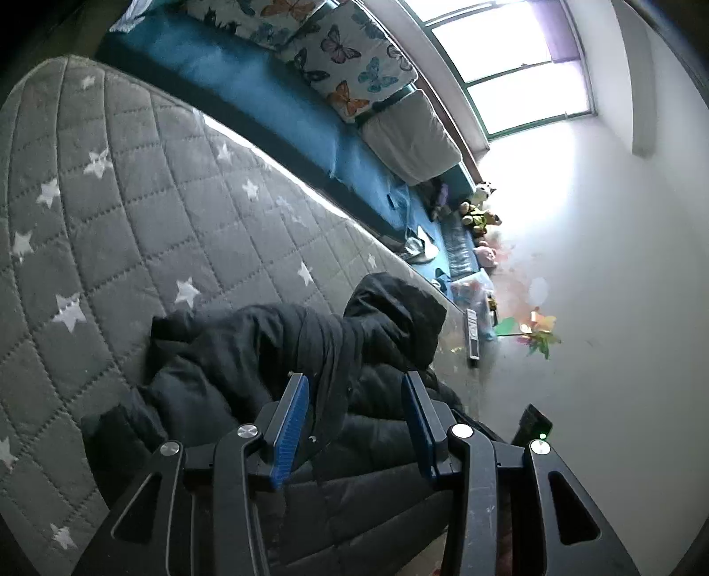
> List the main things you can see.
Black puffer jacket, butterfly cushions, plain pillow, stuffed toys, window, gripper
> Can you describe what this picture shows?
A two-fingered gripper is above a black puffer jacket lying on a star-patterned quilted cover, with a blue sofa, cushions and soft toys by a window.
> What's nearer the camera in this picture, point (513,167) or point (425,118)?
Point (425,118)
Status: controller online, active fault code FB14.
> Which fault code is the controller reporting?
The controller is reporting fault code FB14.
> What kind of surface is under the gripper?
A grey quilted cover with white stars
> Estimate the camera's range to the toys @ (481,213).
About 2.42 m
